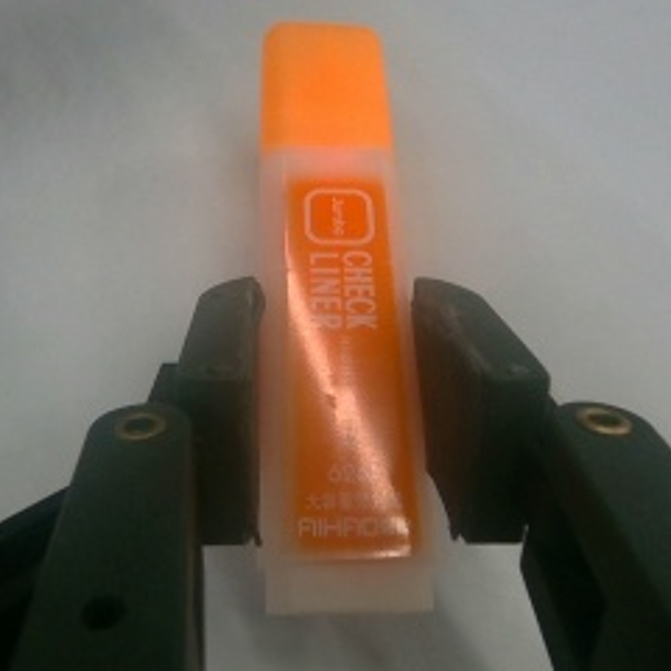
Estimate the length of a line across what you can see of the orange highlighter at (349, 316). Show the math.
Physical size ≈ 2.0 cm
Opposite edges: (264, 322), (406, 313)
Size in pixels = sqrt((406 - 264)^2 + (322 - 313)^2) = 142 px
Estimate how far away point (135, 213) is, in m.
0.14
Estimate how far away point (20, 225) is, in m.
0.14
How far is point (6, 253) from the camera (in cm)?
13.6
